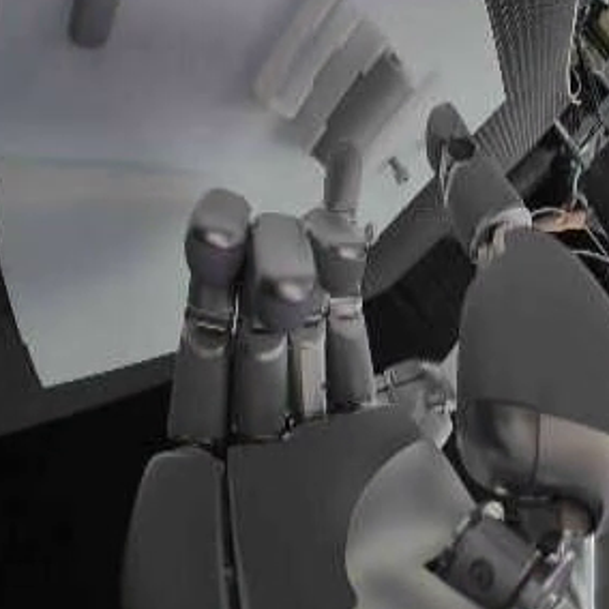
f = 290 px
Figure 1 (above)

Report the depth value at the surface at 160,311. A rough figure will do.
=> about 9 inches
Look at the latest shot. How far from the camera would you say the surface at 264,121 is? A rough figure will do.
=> about 5 inches
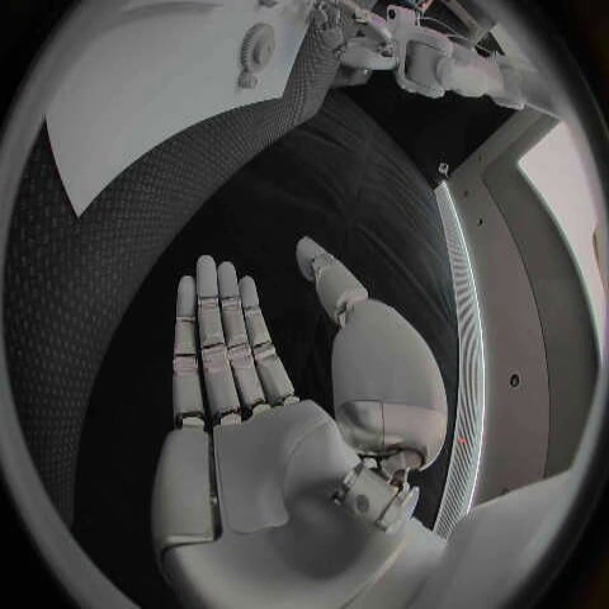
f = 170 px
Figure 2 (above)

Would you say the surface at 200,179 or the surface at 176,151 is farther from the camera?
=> the surface at 200,179
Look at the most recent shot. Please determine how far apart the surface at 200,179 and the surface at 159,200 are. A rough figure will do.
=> about 3 inches
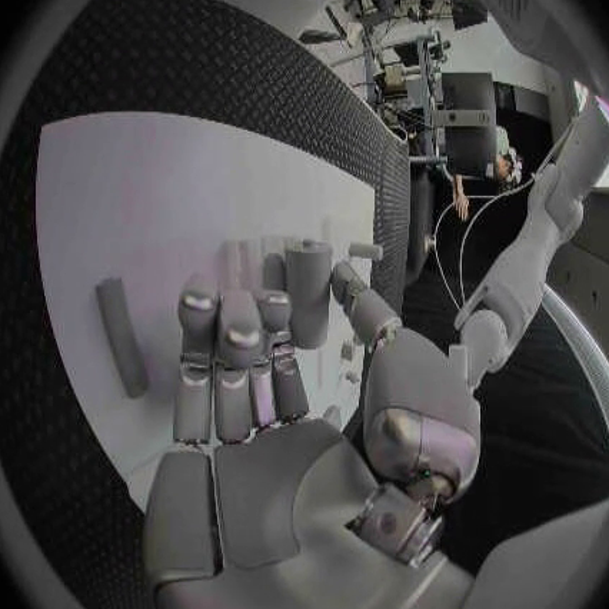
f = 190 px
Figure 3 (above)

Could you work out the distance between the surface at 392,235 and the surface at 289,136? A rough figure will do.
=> about 14 inches
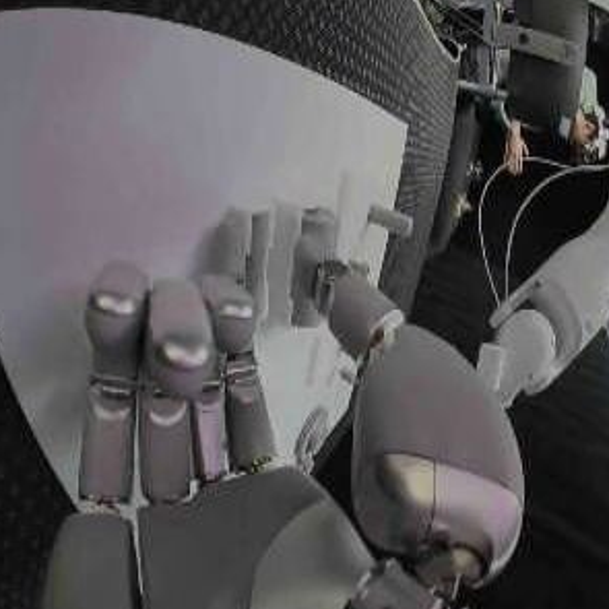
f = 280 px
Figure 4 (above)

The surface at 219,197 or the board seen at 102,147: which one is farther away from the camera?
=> the surface at 219,197
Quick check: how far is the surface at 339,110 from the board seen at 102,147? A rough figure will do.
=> about 6 inches
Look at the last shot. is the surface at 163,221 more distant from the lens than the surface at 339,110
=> no
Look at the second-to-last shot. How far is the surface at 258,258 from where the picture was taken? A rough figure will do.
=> about 6 inches
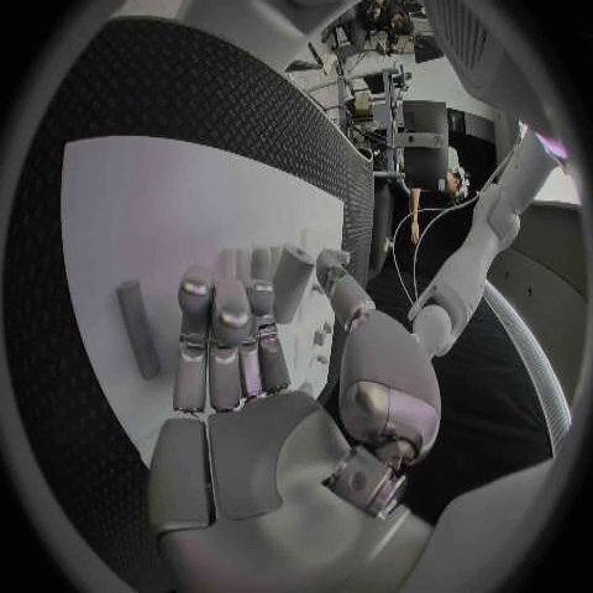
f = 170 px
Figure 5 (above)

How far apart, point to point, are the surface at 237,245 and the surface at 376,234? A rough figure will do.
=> about 54 inches
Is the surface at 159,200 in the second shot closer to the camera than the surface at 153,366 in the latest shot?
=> no
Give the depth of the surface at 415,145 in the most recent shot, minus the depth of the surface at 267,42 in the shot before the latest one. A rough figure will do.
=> 24 inches
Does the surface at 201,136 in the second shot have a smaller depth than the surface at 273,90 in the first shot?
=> no
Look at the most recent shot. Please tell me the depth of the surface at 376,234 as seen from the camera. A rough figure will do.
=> about 49 inches
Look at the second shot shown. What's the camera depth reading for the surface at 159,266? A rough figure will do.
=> about 8 inches
